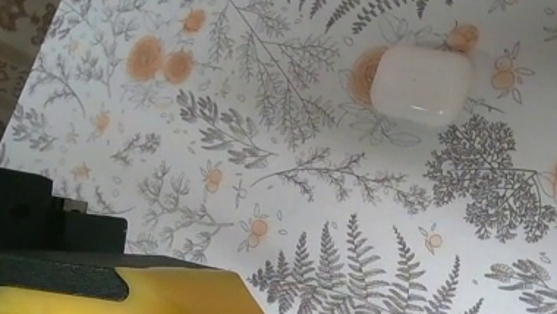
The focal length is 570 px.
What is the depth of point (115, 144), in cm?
48.9
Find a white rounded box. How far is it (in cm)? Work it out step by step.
Position in the image: (419, 81)
Edges: (373, 73), (468, 95)
Span in the image = √((468 - 373)² + (95 - 73)²) = 98 px
True span ≈ 5.9 cm
Depth = focal length × true span / span in the image = 570 × 5.9 / 98 = 34.3 cm
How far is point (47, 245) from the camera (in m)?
0.15
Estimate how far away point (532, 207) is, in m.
0.32
